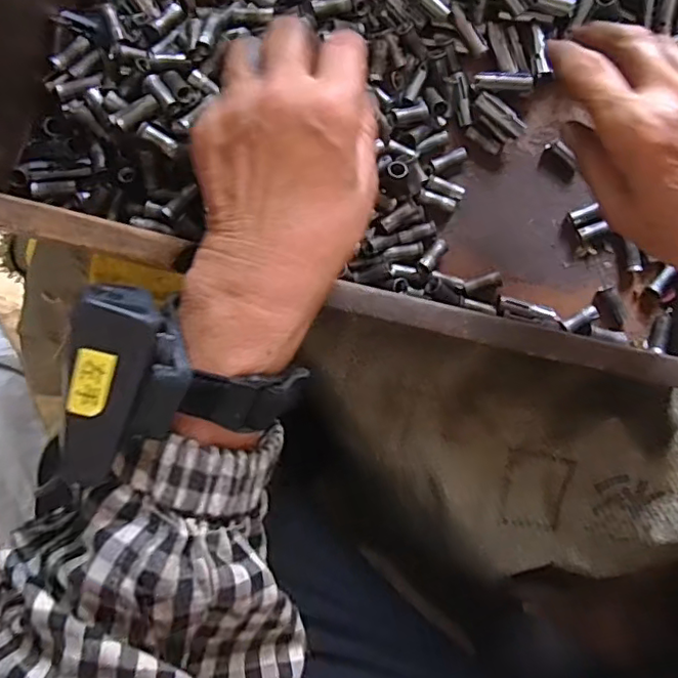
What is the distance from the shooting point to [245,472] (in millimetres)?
272

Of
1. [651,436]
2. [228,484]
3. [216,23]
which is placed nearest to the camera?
[228,484]

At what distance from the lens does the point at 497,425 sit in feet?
1.284

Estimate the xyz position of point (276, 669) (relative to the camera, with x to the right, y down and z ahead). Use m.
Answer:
(-0.027, 0.143, 0.309)

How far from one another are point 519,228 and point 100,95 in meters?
0.273

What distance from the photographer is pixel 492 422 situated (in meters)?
0.392

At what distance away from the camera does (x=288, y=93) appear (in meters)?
0.234

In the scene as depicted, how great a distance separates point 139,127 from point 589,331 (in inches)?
11.78

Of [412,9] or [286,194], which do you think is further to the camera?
[412,9]

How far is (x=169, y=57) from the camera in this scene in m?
0.320

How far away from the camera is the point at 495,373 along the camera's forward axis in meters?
0.399

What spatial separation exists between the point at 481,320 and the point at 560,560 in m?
0.169

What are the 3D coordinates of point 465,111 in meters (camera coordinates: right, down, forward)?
(0.084, -0.151, 0.366)

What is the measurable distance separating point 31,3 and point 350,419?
1.012ft

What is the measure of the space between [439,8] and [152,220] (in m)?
0.221

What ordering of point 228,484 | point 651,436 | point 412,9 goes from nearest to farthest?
point 228,484 < point 412,9 < point 651,436

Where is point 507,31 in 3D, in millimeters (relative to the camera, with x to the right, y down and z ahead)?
(115, -209, 365)

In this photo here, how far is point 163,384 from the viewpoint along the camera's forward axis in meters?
0.235

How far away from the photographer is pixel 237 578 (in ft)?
0.879

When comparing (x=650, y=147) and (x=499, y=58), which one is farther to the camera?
(x=499, y=58)

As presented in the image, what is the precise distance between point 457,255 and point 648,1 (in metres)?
0.213

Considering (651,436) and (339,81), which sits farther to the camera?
(651,436)

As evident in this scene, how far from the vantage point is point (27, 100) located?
0.337 meters
